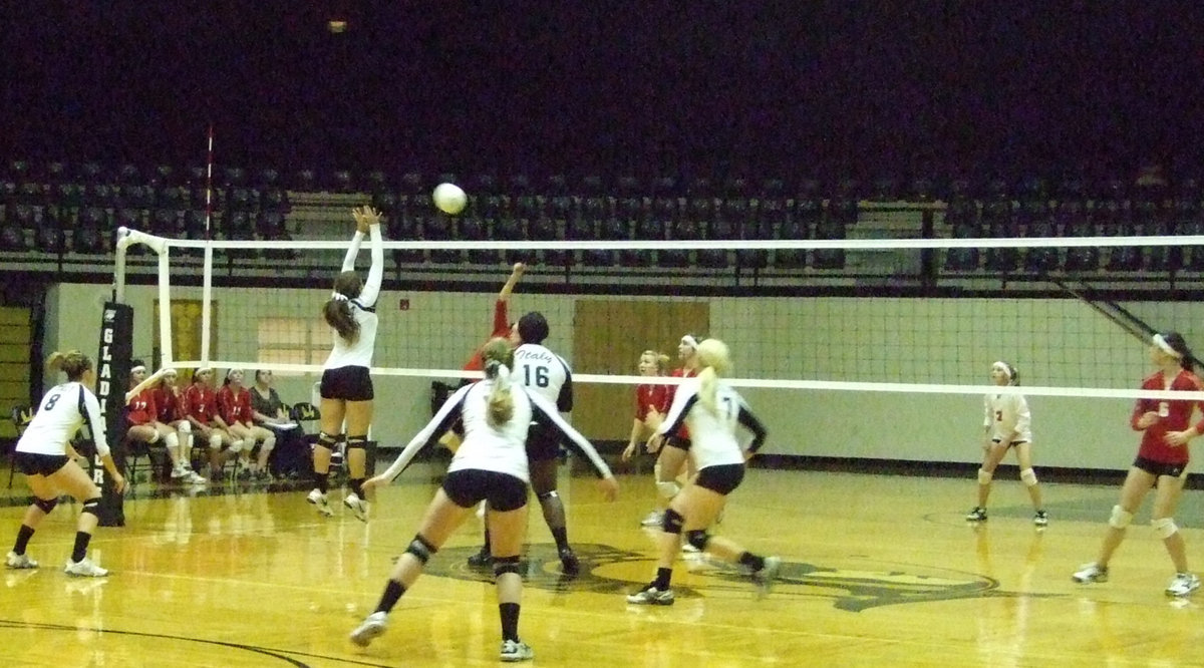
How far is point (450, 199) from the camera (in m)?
11.094
